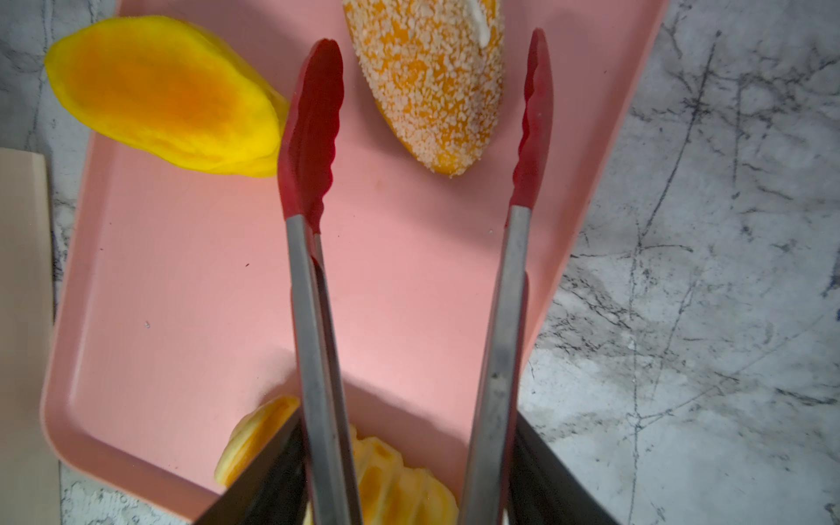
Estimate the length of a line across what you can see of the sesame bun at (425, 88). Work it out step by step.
True size ≈ 5.6 cm
Opposite edges: (370, 88), (502, 88)
Size in the image = 502 - 370 = 132 px
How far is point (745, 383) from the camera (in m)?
0.161
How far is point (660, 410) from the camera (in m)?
0.167
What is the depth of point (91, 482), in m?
0.208
